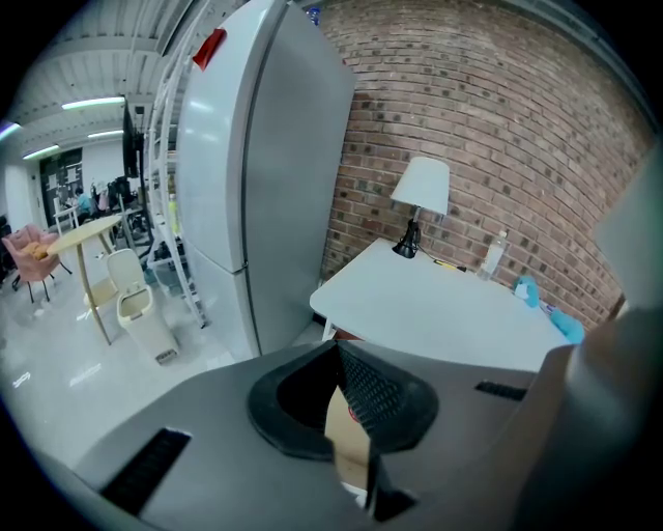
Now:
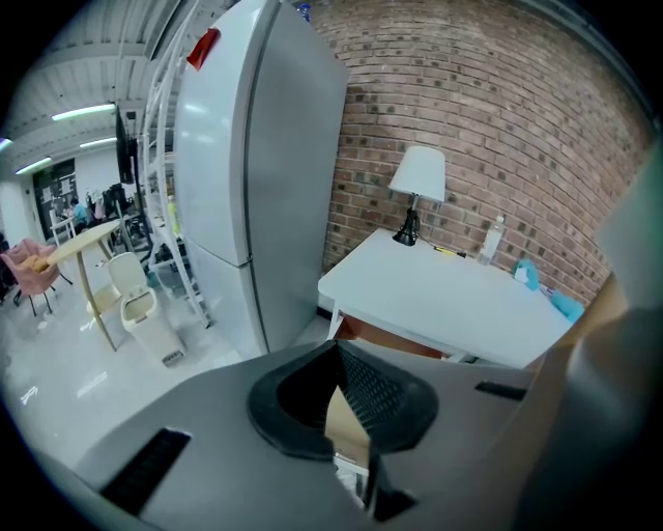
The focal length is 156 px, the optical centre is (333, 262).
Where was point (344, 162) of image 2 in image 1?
[347, 169]
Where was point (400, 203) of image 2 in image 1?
[402, 214]
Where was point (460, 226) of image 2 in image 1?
[462, 240]
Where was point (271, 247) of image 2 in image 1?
[268, 254]
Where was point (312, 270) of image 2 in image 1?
[310, 276]
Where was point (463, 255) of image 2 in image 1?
[463, 269]
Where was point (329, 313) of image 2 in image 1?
[324, 322]
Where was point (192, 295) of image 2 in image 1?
[188, 294]
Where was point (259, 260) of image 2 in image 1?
[254, 267]
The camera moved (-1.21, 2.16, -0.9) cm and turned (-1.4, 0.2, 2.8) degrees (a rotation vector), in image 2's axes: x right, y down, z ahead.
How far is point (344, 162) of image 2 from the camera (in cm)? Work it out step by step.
In image 1: (347, 169)
Lens distortion: too large to triangulate
Depth ≈ 72.6 cm
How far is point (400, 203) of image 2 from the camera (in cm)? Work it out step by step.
In image 1: (402, 214)
Lens distortion: small
With the camera's turn undone = (402, 214) rotated by (1.4, -0.2, -2.8) degrees = (399, 207)
Shift in y = 207 − 203 = 4 px, too small to triangulate
Depth ≈ 69.0 cm
